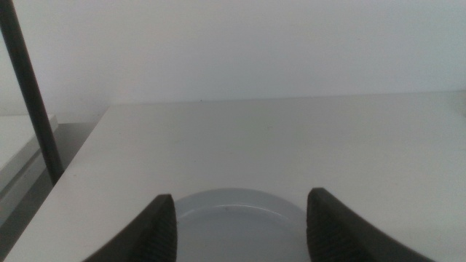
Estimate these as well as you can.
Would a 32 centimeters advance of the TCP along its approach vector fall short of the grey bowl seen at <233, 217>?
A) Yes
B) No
B
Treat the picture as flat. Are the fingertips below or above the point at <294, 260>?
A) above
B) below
A
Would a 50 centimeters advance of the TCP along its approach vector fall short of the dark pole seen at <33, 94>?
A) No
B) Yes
A
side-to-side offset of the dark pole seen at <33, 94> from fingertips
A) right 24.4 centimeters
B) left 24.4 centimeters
B
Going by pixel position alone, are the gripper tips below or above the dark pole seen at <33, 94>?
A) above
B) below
B
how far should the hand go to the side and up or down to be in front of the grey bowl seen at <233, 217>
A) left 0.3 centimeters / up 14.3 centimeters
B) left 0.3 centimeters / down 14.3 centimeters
B
